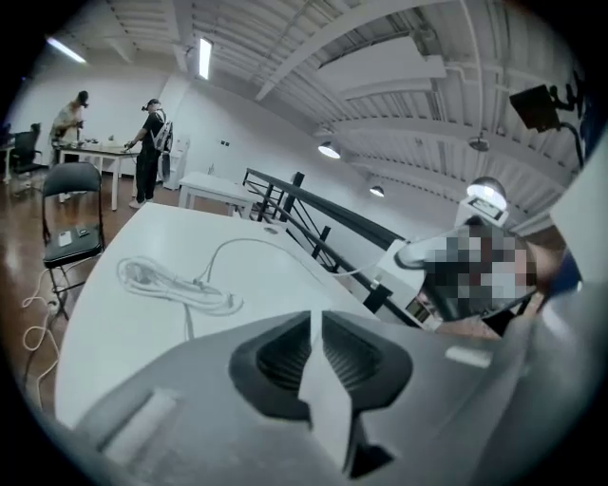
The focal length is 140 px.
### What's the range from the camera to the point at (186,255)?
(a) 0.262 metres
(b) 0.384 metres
(a)

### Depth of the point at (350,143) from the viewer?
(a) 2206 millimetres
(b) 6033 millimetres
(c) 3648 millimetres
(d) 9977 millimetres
(c)

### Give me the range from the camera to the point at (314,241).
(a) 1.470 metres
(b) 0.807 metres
(b)

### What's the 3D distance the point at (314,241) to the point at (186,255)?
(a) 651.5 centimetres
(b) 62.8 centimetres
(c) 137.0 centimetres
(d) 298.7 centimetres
(b)

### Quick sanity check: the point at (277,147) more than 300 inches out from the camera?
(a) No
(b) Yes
(a)

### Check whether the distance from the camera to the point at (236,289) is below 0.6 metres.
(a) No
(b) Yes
(b)

